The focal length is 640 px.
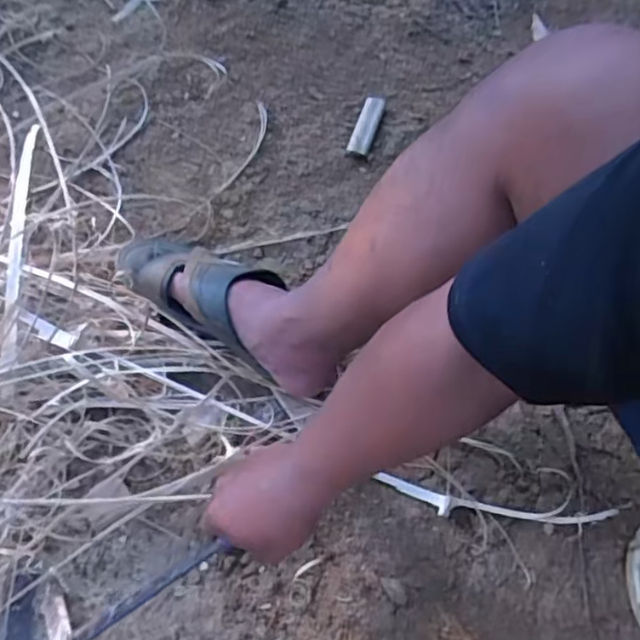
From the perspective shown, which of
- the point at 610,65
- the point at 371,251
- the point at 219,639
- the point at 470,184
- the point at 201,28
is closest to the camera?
the point at 610,65

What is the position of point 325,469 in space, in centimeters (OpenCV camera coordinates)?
(0.4, 11.1, 48.3)

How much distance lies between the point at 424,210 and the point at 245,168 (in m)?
0.442

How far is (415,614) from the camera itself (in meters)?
0.682

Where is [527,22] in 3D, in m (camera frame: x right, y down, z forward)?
(0.370, -0.532, 1.112)

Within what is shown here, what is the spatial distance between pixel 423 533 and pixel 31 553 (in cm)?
40.5

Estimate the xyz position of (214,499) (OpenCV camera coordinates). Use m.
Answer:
(-0.090, 0.153, 0.558)

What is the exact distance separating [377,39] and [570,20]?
378mm

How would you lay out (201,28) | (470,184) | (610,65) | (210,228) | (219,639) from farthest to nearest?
(201,28)
(210,228)
(219,639)
(470,184)
(610,65)

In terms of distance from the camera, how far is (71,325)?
73.9 centimetres

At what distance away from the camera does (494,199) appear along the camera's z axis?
438 mm

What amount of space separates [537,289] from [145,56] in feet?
2.717

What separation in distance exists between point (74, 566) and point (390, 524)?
336 millimetres

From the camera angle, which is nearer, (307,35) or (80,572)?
(80,572)

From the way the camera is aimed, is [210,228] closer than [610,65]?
No

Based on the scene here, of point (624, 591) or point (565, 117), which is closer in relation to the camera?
point (565, 117)

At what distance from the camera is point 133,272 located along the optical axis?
73.8 centimetres

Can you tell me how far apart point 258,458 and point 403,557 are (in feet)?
0.782

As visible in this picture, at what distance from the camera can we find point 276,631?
67.2cm

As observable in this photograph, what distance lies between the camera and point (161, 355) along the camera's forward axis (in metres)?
0.724

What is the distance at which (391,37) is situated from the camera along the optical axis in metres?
1.028

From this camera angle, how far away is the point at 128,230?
0.826 m

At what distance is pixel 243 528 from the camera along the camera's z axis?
533 millimetres
